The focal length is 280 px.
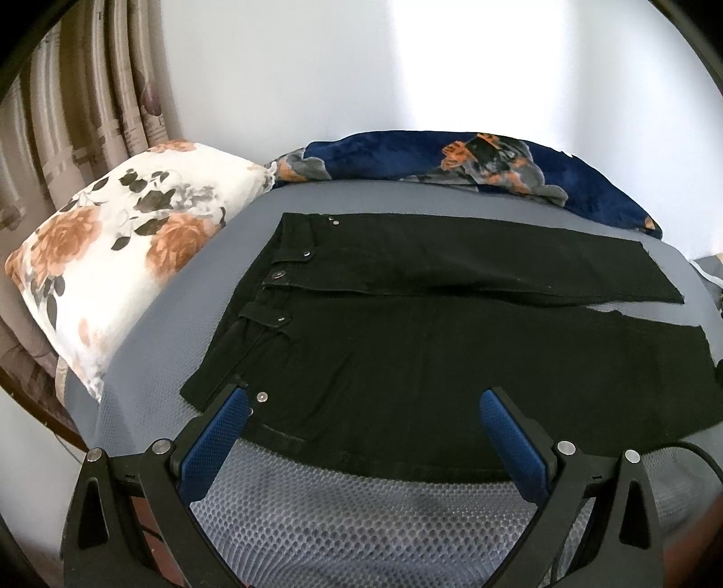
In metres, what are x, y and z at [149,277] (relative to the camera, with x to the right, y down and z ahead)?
(-0.361, -0.047, 0.369)

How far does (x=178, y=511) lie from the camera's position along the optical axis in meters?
0.041

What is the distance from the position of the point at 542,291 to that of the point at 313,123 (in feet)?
2.146

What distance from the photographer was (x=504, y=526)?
138mm

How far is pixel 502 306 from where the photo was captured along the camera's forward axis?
0.295 metres

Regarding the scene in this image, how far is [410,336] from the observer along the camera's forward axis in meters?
0.276

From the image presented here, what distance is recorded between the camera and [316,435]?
209 millimetres

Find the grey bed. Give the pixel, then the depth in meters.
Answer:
(344,511), 0.165 meters

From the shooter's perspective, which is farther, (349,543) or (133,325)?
(133,325)

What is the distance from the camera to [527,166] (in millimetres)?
448

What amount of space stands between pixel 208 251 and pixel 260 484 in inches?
16.28

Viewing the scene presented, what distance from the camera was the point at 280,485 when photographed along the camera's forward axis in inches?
7.15

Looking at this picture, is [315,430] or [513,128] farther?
[513,128]

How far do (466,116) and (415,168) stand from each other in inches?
7.53

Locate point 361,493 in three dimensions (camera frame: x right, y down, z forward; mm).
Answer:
(-1, 142, 176)

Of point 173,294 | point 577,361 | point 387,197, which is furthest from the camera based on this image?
point 387,197

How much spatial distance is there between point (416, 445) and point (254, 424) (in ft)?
0.455

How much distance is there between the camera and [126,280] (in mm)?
338
